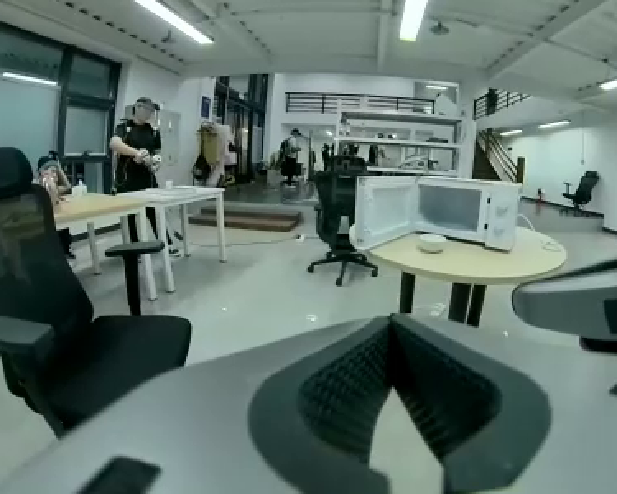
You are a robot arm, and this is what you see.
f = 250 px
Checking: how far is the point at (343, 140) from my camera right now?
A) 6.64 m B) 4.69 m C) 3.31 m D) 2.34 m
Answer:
C
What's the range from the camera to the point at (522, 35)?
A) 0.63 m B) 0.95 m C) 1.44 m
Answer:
C
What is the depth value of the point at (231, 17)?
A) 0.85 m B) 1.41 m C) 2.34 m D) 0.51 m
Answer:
C
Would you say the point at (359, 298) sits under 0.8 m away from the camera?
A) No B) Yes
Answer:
A
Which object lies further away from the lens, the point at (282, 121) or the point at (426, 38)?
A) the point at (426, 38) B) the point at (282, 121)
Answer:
B
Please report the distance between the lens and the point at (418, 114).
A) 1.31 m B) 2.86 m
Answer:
B
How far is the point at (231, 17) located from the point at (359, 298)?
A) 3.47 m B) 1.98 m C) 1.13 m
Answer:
A
